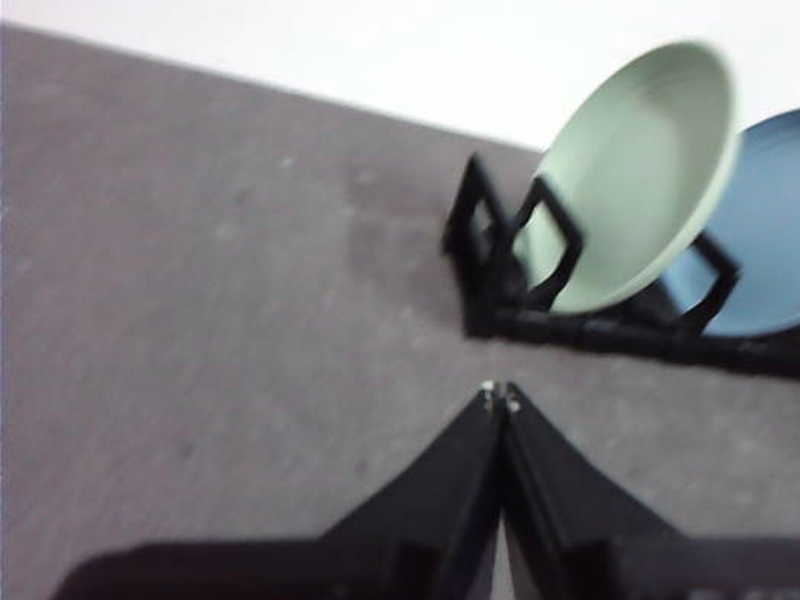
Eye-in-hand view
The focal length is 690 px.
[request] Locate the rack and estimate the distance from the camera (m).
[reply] (641, 319), 0.488 m
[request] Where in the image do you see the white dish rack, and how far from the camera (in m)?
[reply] I don't see a white dish rack.
